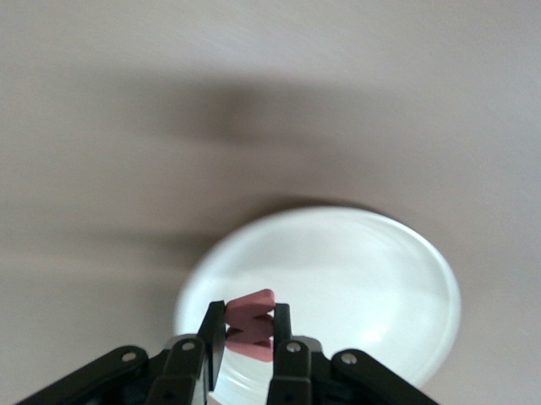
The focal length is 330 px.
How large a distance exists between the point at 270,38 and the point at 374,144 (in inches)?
3.54

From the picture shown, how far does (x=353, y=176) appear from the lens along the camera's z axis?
0.706 feet

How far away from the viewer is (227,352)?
251 mm

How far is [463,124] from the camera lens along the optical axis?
20.6 cm

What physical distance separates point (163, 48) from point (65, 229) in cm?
13.5

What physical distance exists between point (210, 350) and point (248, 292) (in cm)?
11.4

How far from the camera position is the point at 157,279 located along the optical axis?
235 millimetres

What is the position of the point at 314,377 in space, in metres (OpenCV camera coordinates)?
(0.014, 0.057, 0.107)

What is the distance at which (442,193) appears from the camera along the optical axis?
0.22 m

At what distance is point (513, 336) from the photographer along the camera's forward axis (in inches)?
10.78

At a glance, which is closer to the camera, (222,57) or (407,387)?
(407,387)

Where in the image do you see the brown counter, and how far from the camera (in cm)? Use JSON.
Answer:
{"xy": [270, 94], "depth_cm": 19.3}

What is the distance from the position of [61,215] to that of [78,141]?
5.3 centimetres

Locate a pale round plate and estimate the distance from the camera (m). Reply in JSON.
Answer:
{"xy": [372, 278], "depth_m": 0.240}

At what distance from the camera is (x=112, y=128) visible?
0.20 metres

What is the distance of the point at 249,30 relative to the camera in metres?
0.18

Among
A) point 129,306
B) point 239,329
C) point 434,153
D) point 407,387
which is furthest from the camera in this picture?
point 129,306

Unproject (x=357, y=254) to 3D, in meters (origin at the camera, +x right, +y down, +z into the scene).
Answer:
(0.060, 0.036, 0.231)
